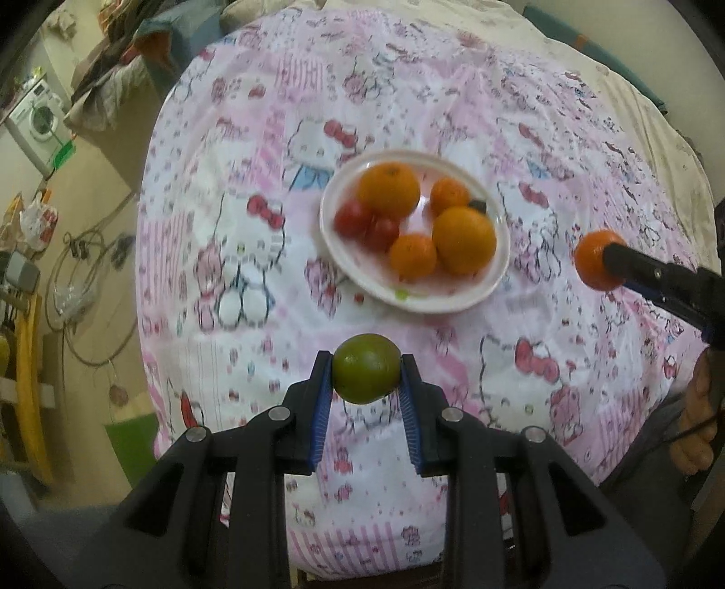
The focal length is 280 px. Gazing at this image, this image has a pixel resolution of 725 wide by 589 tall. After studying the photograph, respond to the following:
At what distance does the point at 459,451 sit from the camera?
0.062 meters

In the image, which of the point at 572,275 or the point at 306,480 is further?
the point at 572,275

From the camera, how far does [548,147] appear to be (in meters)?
0.348

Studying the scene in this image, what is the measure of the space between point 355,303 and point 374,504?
173mm

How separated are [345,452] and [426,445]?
0.153m

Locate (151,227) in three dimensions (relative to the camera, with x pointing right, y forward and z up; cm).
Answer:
(-25.5, 25.8, 7.6)

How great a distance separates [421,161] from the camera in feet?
0.987

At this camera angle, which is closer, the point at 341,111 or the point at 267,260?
the point at 267,260

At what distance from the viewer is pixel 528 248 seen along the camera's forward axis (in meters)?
0.272

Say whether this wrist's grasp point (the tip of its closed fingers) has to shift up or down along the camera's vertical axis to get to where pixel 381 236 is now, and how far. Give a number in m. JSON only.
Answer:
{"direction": "up", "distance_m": 0.085}

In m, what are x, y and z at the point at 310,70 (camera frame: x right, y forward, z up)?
(-0.091, 0.360, 0.376)

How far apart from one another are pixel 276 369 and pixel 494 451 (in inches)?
6.97

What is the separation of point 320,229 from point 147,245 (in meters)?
0.214

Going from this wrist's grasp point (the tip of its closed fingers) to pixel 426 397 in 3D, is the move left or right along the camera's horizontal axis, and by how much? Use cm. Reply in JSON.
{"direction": "right", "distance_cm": 2.2}

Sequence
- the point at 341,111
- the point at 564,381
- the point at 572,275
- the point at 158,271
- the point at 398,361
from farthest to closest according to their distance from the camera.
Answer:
1. the point at 341,111
2. the point at 572,275
3. the point at 158,271
4. the point at 564,381
5. the point at 398,361

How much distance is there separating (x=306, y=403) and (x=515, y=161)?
0.405 meters

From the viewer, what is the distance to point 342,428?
199 mm

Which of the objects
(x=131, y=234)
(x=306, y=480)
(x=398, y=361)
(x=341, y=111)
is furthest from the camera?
(x=131, y=234)

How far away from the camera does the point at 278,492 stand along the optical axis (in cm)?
5.2

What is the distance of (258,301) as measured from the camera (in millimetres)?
219

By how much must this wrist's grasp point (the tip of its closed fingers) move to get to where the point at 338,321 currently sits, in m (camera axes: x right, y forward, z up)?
(-0.022, 0.106, 0.008)

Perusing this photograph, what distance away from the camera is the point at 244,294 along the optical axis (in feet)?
0.715

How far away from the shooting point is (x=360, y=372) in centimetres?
10.5

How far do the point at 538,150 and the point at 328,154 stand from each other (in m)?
0.332

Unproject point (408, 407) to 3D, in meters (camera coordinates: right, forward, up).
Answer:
(0.015, 0.089, -0.040)

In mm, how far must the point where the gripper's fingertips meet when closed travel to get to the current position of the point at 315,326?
107

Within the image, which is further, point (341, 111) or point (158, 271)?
point (341, 111)
